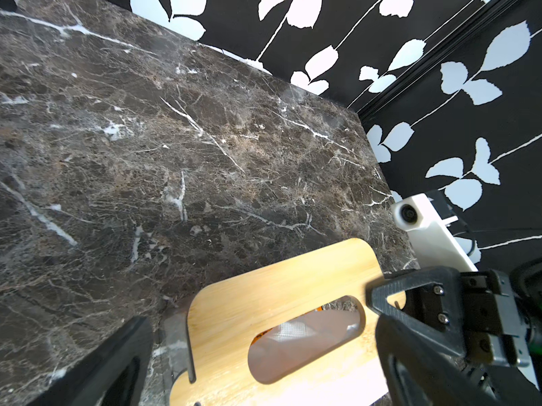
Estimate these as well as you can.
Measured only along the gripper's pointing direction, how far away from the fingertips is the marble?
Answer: About 21.7 cm along the axis.
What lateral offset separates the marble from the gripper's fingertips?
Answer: 15.5 cm left, roughly.
